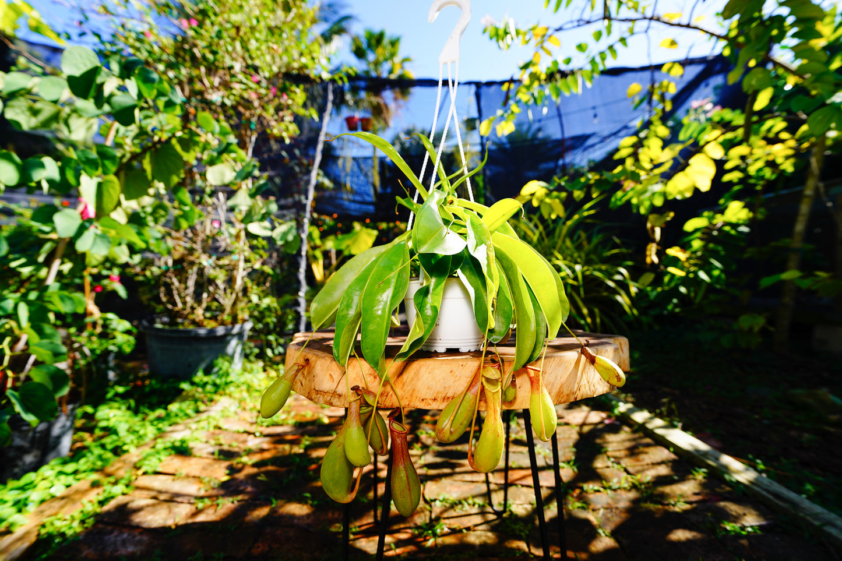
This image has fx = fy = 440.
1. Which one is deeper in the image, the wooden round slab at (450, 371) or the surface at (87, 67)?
the surface at (87, 67)
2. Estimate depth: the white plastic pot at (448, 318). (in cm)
72.6cm
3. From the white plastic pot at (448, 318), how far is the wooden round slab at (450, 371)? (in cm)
10.1cm
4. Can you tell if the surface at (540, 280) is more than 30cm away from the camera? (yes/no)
yes
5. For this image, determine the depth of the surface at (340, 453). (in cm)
57.1cm
